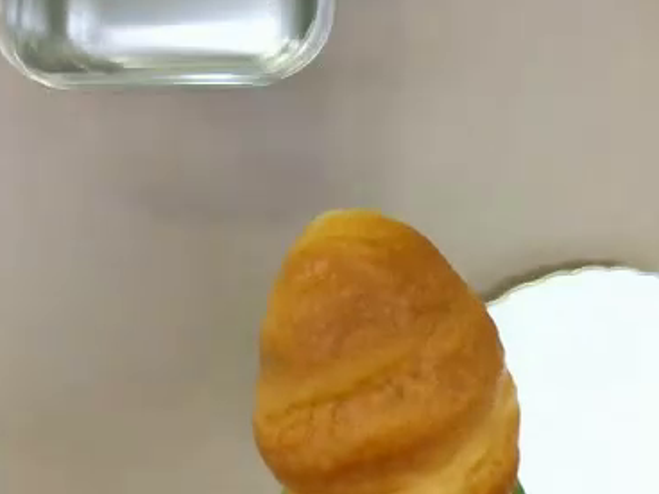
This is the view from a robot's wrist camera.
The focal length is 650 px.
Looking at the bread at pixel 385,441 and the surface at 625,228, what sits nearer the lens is the bread at pixel 385,441.
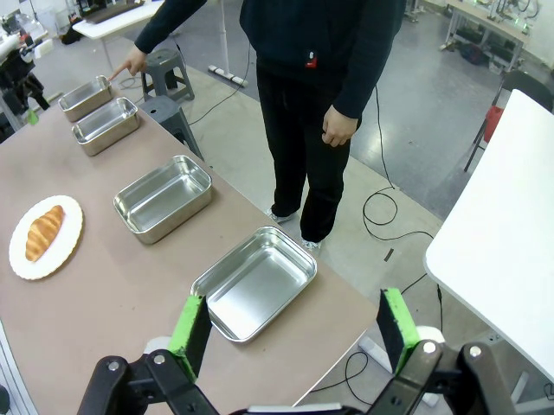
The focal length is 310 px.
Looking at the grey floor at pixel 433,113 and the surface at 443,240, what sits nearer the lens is the surface at 443,240.
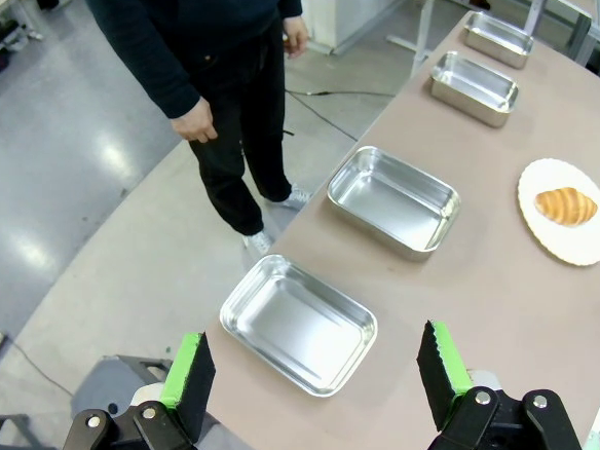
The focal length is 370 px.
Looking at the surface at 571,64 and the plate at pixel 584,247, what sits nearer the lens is the plate at pixel 584,247.
